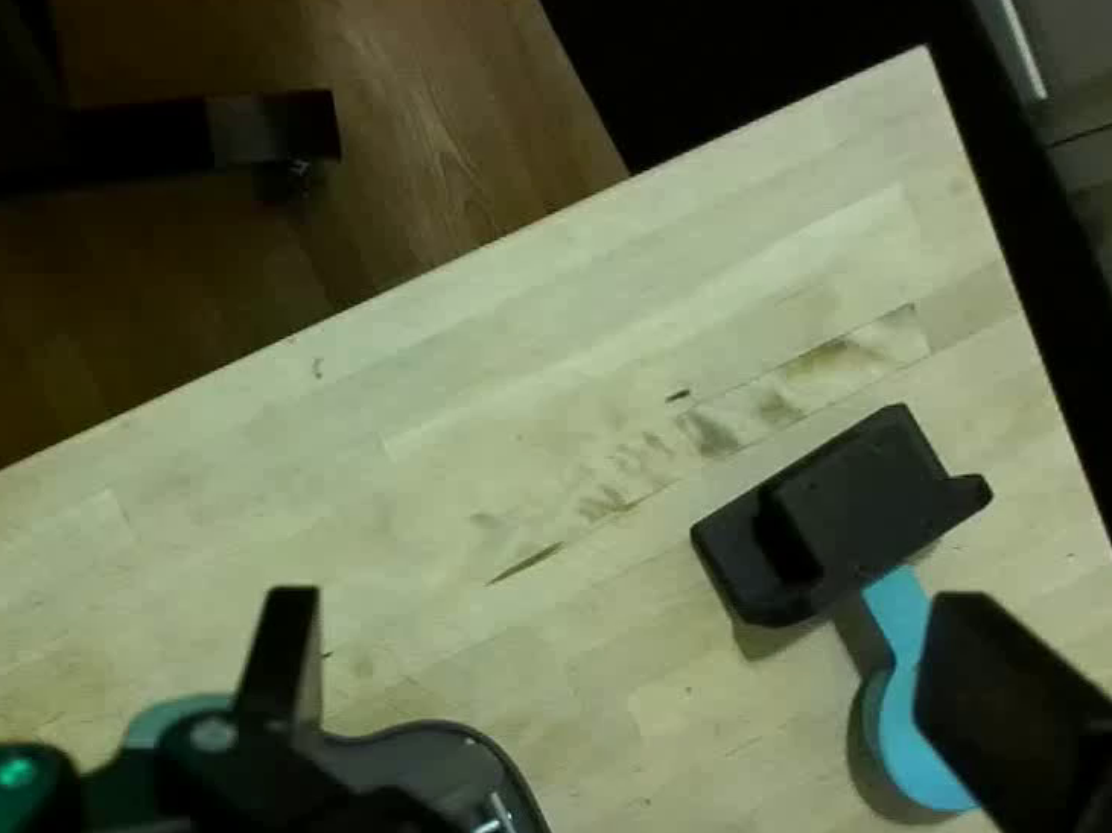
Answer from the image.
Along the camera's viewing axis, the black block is 41.5 cm out.
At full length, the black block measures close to 9.8 cm.
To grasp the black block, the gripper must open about 5.2 cm.
